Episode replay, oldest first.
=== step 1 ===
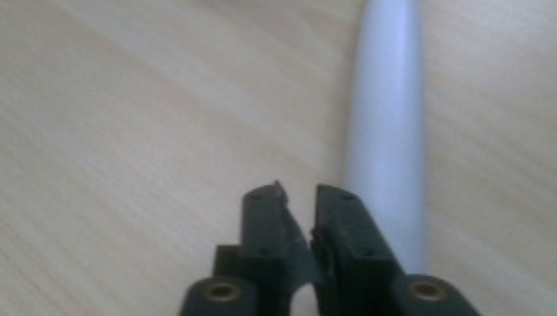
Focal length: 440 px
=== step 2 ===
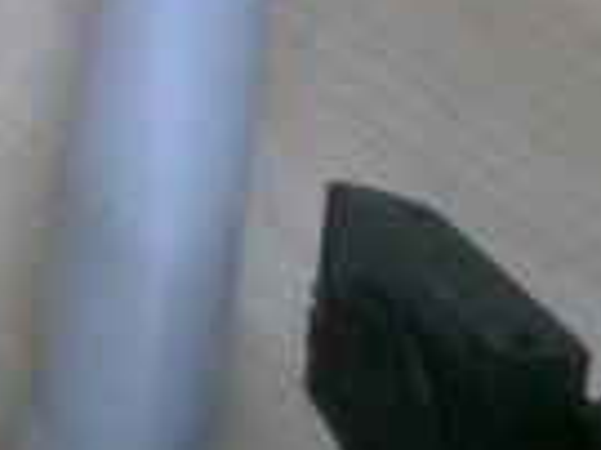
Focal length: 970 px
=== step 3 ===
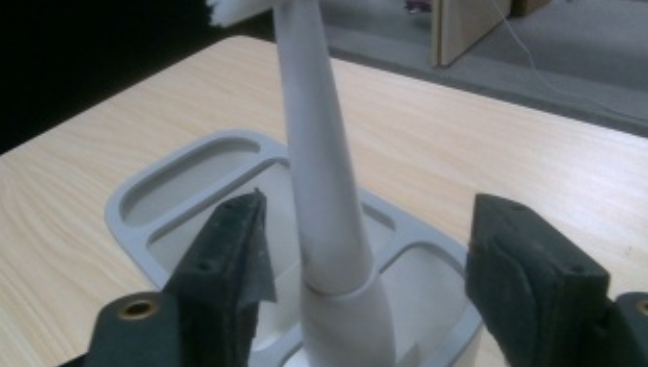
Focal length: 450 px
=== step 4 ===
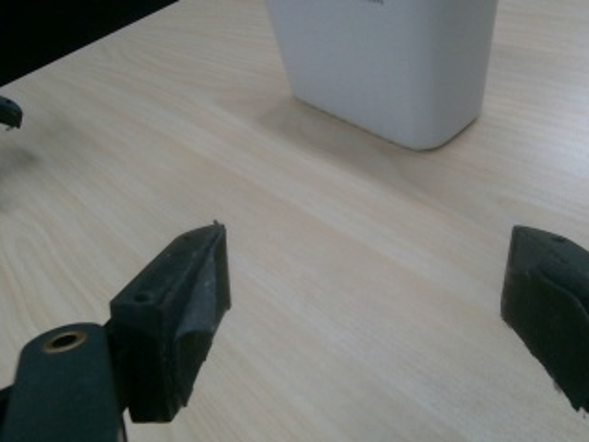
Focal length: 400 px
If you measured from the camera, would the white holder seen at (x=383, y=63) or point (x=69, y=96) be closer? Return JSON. {"result": "white holder seen at (x=383, y=63)"}
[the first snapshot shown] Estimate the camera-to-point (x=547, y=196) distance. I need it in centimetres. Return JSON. {"result_cm": 15.5}
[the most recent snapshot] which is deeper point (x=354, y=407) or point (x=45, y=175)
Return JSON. {"result": "point (x=45, y=175)"}
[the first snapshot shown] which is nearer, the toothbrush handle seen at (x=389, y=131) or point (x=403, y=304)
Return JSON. {"result": "point (x=403, y=304)"}
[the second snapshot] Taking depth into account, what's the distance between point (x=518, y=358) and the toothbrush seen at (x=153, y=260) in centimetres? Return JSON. {"result_cm": 6.1}
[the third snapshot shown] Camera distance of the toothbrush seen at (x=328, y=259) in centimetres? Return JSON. {"result_cm": 9.5}
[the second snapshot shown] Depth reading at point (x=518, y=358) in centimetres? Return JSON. {"result_cm": 7.6}
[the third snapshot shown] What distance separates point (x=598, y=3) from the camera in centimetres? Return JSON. {"result_cm": 207.4}
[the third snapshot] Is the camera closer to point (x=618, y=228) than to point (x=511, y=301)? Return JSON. {"result": false}
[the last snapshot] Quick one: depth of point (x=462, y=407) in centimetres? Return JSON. {"result_cm": 14.7}
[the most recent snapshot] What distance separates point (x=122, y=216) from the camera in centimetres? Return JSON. {"result_cm": 27.1}
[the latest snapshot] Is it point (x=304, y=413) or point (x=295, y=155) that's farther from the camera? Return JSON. {"result": "point (x=295, y=155)"}
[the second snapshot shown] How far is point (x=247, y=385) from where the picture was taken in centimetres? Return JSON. {"result_cm": 14.7}
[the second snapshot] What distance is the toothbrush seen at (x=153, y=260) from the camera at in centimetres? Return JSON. {"result_cm": 12.7}
